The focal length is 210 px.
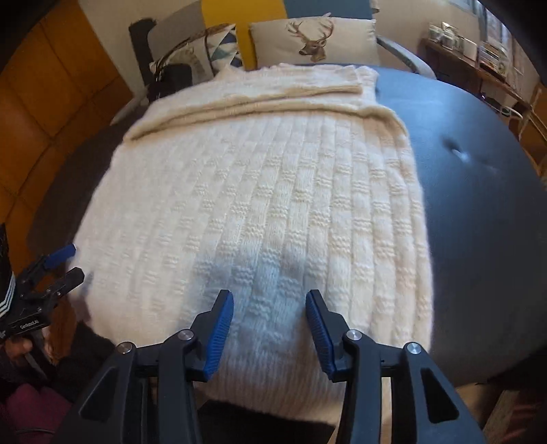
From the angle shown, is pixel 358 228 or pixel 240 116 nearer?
pixel 358 228

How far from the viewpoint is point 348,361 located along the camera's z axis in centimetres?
6.4

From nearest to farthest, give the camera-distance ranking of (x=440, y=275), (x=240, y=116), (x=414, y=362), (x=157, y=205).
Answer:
(x=414, y=362), (x=440, y=275), (x=157, y=205), (x=240, y=116)

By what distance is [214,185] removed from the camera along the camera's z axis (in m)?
0.183

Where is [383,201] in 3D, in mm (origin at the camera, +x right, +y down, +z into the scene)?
(85, -26, 140)

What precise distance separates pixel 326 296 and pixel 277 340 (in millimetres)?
39

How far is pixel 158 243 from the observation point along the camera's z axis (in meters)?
0.163

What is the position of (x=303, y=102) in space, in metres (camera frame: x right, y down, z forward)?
(0.040, -0.158, 0.211)

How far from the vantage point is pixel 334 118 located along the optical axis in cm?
19.9

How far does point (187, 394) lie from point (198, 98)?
1.170 ft

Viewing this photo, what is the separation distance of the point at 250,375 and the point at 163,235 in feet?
0.429

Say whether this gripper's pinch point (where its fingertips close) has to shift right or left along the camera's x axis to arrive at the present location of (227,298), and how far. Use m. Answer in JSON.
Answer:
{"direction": "left", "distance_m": 0.023}

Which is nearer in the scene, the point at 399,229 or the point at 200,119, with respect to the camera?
the point at 399,229

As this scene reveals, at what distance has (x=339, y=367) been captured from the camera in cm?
6.2

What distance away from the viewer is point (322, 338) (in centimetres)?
7.9

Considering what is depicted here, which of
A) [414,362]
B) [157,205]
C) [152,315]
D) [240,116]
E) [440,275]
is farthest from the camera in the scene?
[240,116]

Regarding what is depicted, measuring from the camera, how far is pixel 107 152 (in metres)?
0.350

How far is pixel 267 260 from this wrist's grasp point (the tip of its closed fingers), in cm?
2.2

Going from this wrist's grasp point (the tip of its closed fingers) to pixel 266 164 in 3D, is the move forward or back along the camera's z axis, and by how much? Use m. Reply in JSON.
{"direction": "forward", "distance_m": 0.052}

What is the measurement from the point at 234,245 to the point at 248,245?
1.0cm

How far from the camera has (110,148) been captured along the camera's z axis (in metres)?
0.354

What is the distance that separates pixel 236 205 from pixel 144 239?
3.67 inches

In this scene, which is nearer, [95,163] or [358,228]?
[358,228]

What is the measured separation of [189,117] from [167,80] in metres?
0.700

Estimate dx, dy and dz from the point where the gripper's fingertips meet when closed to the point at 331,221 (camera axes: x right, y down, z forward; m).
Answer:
(0.041, -0.047, 0.010)

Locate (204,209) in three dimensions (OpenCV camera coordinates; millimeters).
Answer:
(-54, -23, 170)

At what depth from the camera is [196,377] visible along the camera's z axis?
0.061 metres
